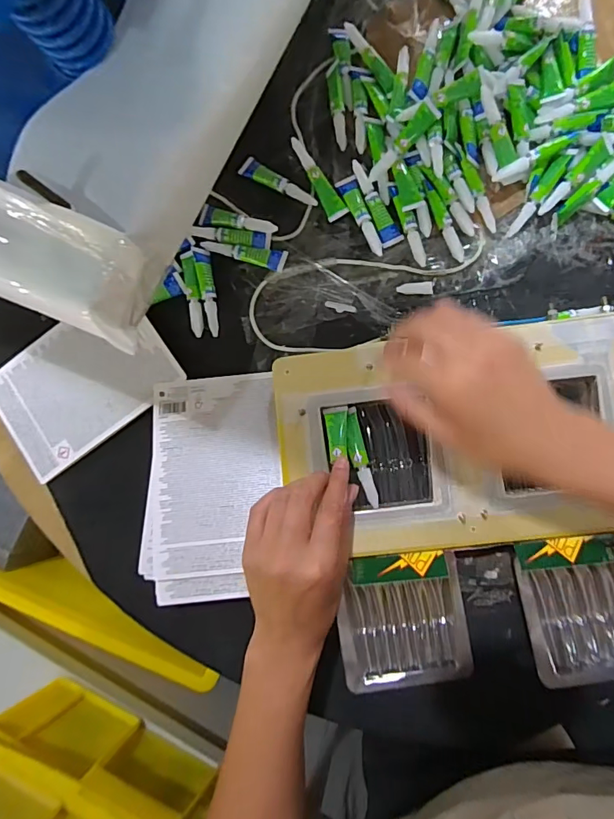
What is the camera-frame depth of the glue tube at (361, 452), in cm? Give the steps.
Opposite edges: (348, 407), (374, 509)
Real span across the view ≈ 8.5 cm
Apparent span = √((374 - 348)² + (509 - 407)²) = 105 px
Focal length ≈ 460 px
Distance from the camera = focal length · real span / apparent span = 460 · 8.5 / 105 = 37.2 cm
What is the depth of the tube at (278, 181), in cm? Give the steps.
Opposite edges: (243, 163), (317, 206)
Real span across the view ≈ 8.0 cm
Apparent span = √((317 - 243)² + (206 - 163)²) = 86 px
Distance from the camera = focal length · real span / apparent span = 460 · 8.0 / 86 = 42.8 cm
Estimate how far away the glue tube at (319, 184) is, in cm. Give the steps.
Opposite edges: (294, 136), (338, 219)
Real span across the view ≈ 8.7 cm
Apparent span = √((338 - 294)² + (219 - 136)²) = 94 px
Distance from the camera = focal length · real span / apparent span = 460 · 8.7 / 94 = 42.6 cm
